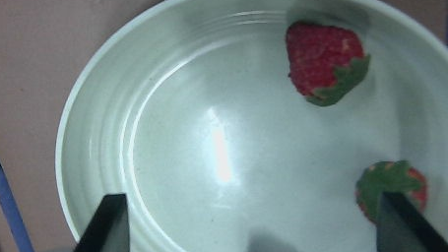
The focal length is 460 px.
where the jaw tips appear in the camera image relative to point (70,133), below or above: below
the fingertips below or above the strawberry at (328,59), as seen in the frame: below
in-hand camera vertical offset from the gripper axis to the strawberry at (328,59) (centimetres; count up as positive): 5
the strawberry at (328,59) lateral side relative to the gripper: right
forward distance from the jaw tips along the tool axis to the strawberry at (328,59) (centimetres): 3
